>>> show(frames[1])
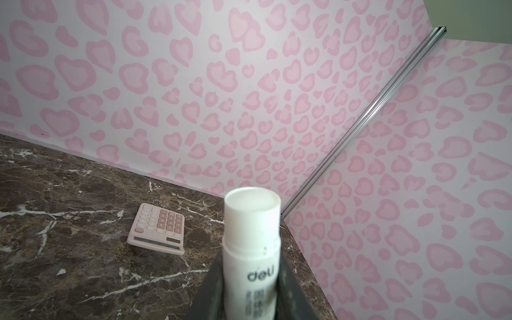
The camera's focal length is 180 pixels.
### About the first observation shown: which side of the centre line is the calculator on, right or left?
left

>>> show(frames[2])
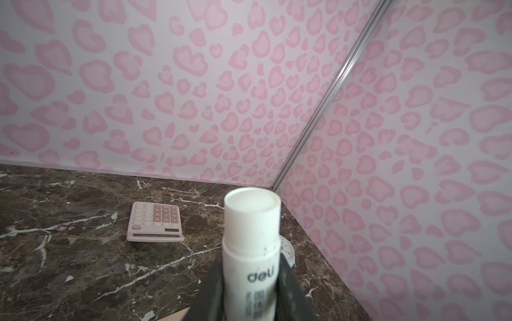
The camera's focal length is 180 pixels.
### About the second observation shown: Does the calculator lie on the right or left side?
left

